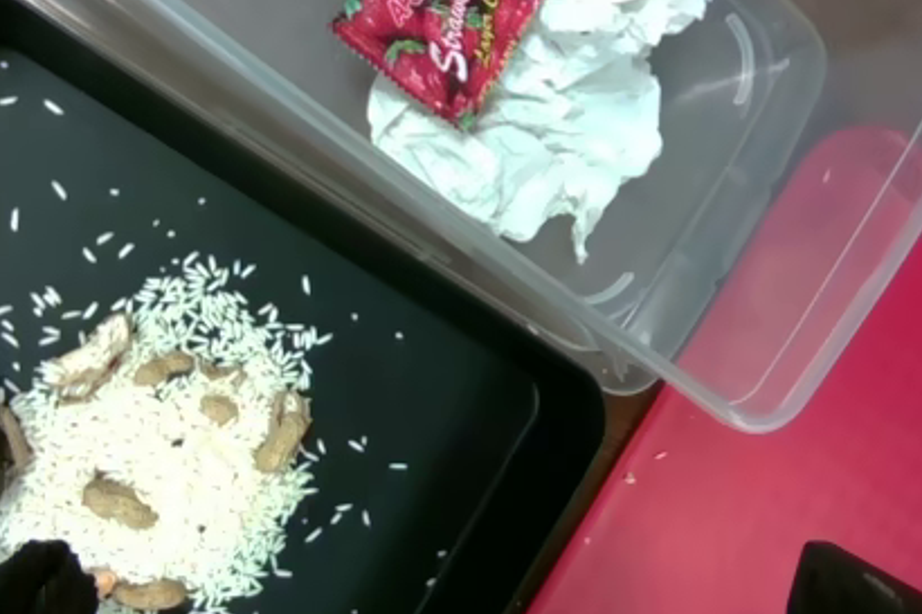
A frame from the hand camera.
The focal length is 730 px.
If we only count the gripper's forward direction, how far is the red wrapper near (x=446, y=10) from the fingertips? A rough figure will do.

Approx. 20 cm

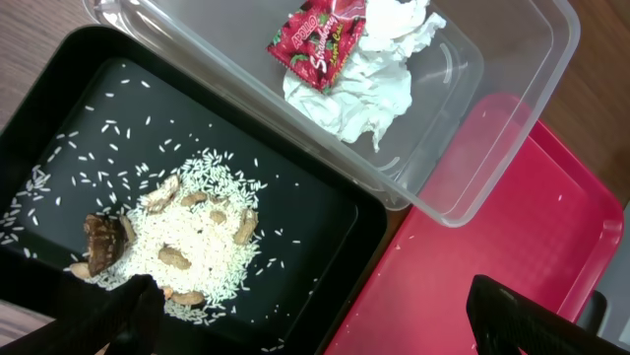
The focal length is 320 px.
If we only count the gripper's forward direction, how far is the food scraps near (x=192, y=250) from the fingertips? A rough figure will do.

Approx. 14 cm

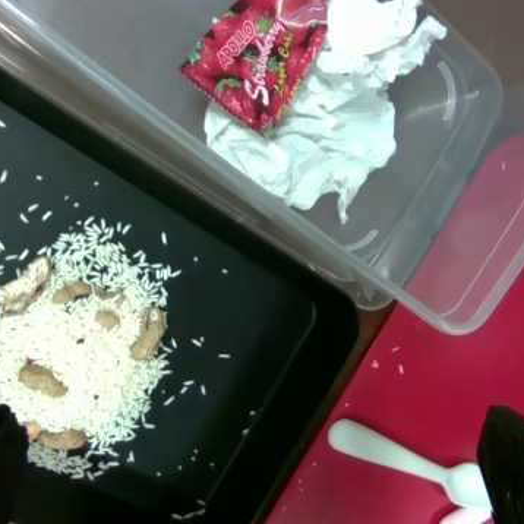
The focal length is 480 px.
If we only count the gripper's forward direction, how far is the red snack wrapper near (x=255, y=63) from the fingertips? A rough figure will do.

Approx. 20 cm

